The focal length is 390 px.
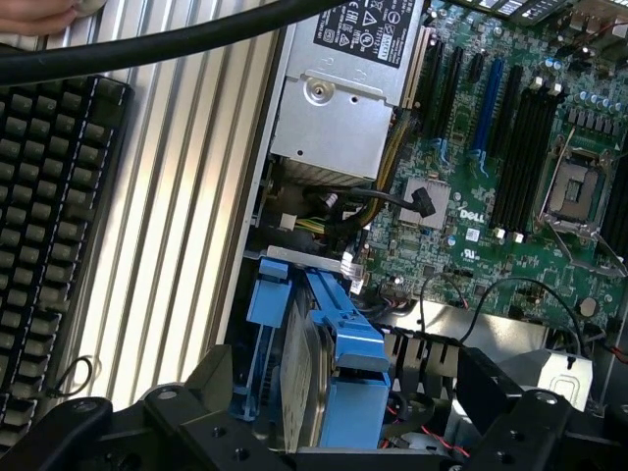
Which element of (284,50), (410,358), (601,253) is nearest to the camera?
(284,50)

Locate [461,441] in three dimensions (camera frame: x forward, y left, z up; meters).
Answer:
(0.315, -0.122, -0.166)

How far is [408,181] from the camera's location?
0.375m

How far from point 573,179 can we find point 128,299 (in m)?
0.468

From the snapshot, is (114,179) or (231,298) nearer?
(231,298)

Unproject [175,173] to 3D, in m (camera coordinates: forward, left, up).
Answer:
(0.371, 0.133, 0.064)

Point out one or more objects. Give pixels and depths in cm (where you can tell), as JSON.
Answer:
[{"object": "black keyboard", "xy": [45, 245], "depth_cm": 33.0}, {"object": "disk", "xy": [305, 378]}]

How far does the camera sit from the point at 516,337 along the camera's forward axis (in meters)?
0.417

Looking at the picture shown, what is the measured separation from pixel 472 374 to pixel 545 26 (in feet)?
1.316

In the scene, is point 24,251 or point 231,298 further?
point 24,251

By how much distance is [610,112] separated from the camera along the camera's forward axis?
1.298 ft

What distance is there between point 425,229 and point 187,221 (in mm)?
234

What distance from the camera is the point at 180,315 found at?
1.251 ft

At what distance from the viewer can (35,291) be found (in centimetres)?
33.2

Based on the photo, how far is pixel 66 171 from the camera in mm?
328

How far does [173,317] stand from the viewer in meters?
0.381

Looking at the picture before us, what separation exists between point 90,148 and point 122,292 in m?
0.138

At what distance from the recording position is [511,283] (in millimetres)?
400
